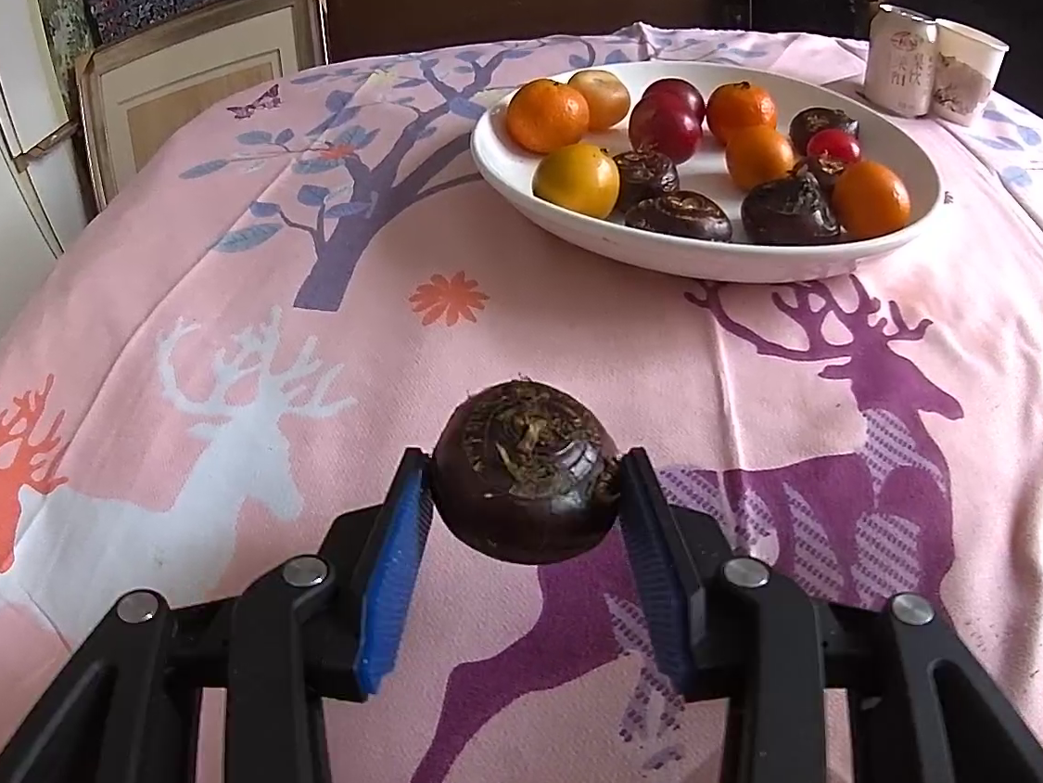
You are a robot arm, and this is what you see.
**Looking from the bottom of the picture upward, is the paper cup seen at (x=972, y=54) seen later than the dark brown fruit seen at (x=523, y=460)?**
yes

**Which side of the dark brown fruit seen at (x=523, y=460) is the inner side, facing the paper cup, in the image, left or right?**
right

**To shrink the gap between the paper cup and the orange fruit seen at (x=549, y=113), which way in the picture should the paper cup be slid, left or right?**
left

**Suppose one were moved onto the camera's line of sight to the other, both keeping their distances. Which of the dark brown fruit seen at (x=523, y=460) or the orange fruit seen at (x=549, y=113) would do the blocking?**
the dark brown fruit

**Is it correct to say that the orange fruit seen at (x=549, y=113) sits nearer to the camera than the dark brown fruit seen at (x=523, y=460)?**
no

